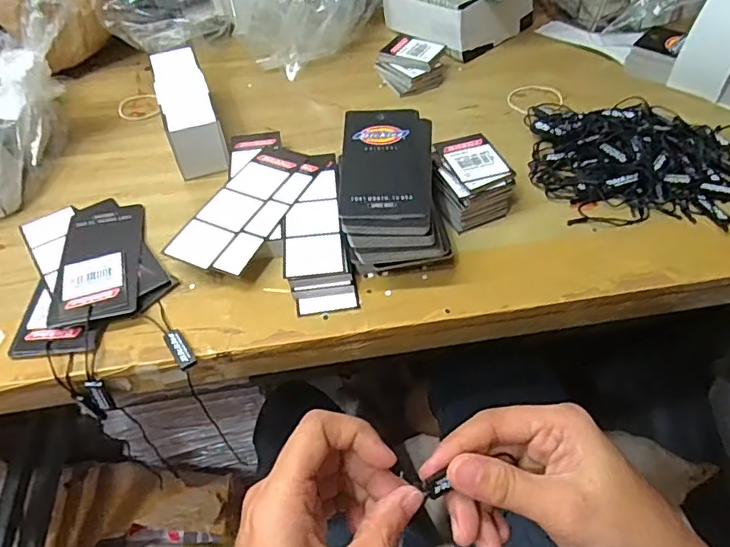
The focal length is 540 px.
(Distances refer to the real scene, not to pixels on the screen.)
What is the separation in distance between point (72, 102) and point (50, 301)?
0.248 m

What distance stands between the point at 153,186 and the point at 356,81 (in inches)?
8.17

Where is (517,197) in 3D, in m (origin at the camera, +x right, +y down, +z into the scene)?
(0.107, -0.053, 0.376)

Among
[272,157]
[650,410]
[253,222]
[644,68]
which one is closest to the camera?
[253,222]

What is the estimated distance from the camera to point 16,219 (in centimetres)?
38.4

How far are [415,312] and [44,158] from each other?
0.329 meters

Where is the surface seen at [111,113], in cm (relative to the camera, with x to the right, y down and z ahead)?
(-22.3, -14.1, 47.2)

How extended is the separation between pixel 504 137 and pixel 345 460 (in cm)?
29.1

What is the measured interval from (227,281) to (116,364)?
79mm

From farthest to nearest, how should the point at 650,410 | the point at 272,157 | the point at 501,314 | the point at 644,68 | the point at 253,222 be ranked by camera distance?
the point at 650,410
the point at 644,68
the point at 272,157
the point at 253,222
the point at 501,314

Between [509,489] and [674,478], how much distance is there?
449 millimetres

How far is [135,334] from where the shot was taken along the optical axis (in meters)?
0.315

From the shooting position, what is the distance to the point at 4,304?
1.099ft

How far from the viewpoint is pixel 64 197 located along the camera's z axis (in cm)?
39.8

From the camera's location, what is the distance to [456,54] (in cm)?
50.0

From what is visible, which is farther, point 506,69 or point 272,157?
point 506,69

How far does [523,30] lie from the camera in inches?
21.10

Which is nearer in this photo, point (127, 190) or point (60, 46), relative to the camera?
point (127, 190)

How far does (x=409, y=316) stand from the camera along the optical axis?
0.317m

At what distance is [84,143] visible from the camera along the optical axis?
44.4 cm

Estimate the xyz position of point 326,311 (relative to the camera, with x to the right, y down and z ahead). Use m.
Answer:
(-0.023, 0.023, 0.321)

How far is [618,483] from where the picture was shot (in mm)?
222

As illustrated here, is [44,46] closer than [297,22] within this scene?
Yes
